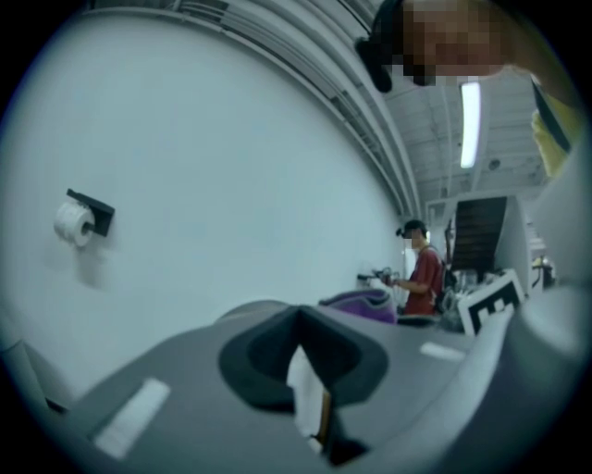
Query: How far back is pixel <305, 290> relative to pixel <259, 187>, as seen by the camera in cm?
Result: My estimate is 15.3 centimetres.
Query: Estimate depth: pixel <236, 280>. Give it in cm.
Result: It's roughly 52.0 centimetres from the lens.
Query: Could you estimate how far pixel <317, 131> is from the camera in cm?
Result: It's about 96.2 centimetres away.
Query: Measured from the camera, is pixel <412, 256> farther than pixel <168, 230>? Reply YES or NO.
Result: YES.
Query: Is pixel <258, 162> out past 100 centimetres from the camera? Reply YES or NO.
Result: NO.
